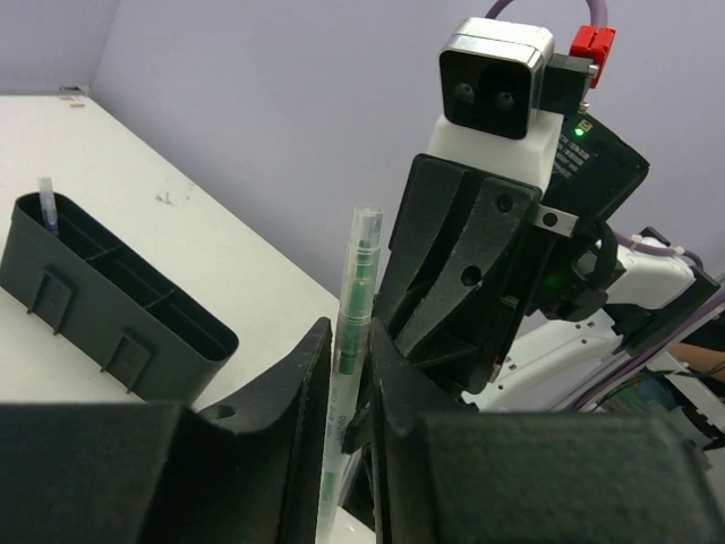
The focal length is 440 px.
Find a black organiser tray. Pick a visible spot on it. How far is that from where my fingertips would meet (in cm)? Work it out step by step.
Where the fingertips would meet: pixel (345, 348), depth ≈ 14.8 cm
Black organiser tray: pixel (82, 280), depth ≈ 39.8 cm
Forward = object depth − fingertip depth = 39.8 − 14.8 = 25.0 cm
Right of the fingertips ≈ -25.3 cm
Down from the fingertips ≈ -2.0 cm
Total distance = √(forward² + right² + down²) = √(25.0² + (-25.3)² + (-2.0)²) = 35.6 cm
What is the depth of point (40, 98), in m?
0.689
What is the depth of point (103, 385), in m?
0.424
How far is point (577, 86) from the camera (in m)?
0.174
